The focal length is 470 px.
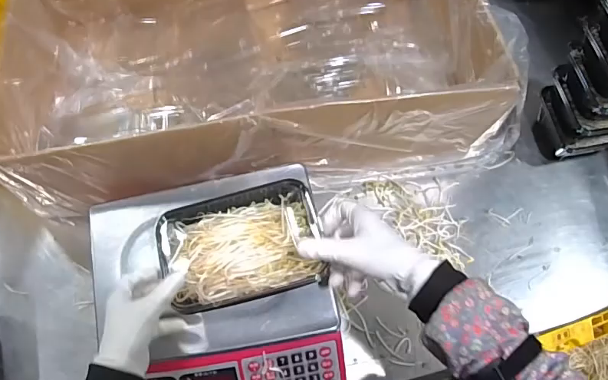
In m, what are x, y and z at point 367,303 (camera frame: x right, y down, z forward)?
(0.095, 0.160, 0.661)

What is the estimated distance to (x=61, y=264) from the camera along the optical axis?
660mm

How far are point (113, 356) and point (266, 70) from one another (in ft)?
1.723

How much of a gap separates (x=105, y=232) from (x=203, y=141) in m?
0.183

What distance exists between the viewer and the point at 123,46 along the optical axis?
0.799m

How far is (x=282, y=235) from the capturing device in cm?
51.5

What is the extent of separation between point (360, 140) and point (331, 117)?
0.253 feet

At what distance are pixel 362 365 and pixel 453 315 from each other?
0.258 m

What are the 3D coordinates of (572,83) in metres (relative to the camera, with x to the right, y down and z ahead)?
(0.443, -0.166, 0.659)

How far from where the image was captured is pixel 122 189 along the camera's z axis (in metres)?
0.610

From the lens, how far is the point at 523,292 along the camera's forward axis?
2.200 feet

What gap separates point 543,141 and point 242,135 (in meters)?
0.545

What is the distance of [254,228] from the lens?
515 mm

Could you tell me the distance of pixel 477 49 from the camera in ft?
2.104

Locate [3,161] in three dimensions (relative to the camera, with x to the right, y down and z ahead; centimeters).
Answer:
(-39.0, -4.1, 52.7)

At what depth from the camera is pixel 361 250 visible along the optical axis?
475 mm

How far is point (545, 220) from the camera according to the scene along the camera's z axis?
709mm

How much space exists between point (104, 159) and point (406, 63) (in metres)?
0.535
